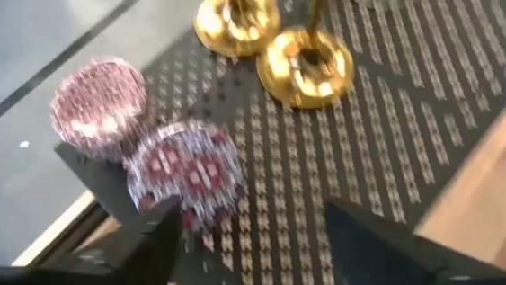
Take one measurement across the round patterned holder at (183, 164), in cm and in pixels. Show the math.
True size ≈ 6.0 cm
Edges: (129, 193), (239, 164)
Size in pixels = √((239 - 129)² + (193 - 164)²) = 114 px
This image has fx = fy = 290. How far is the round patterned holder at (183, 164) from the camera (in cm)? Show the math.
Distance = focal length × true size / size in pixels = 290 × 6.0 / 114 = 15.3 cm
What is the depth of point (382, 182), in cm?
17.9
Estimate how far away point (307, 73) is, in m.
0.202
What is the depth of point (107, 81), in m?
0.180
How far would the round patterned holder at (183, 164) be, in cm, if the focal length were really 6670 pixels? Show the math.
Distance = focal length × true size / size in pixels = 6670 × 6.0 / 114 = 351.1 cm
